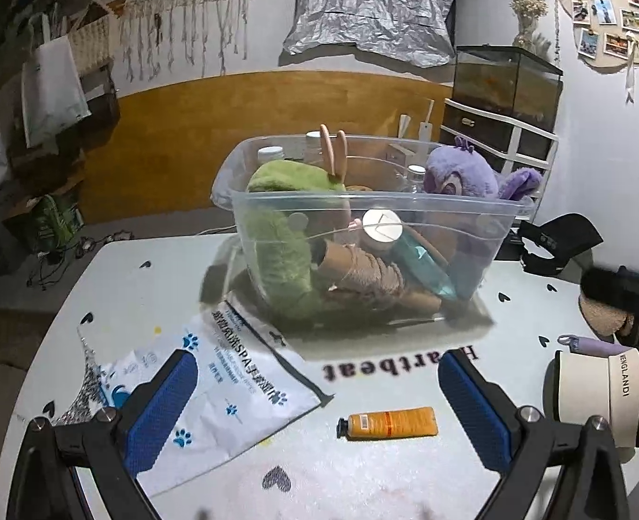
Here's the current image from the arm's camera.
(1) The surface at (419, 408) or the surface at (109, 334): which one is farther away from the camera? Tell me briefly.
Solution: The surface at (109, 334) is further away.
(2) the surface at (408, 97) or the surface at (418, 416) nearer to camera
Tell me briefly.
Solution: The closer one is the surface at (418, 416).
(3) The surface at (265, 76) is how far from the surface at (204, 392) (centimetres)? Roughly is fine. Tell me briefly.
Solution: They're about 102 cm apart.
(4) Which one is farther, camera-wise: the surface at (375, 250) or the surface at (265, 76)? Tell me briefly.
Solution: The surface at (265, 76), by depth.
